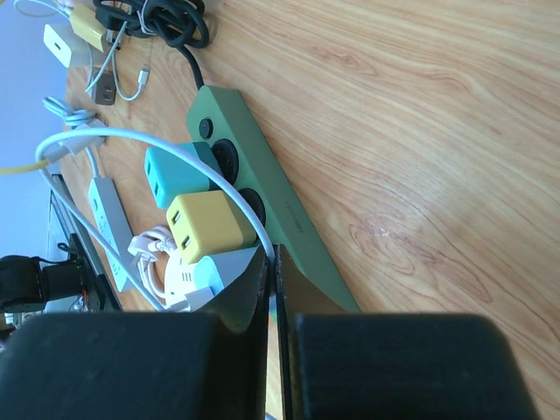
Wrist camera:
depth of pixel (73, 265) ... 613 millimeters
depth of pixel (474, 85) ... 153 millimeters
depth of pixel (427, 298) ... 176 millimeters
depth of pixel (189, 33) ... 282 millimeters
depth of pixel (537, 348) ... 143 millimeters
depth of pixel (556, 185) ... 135 millimeters
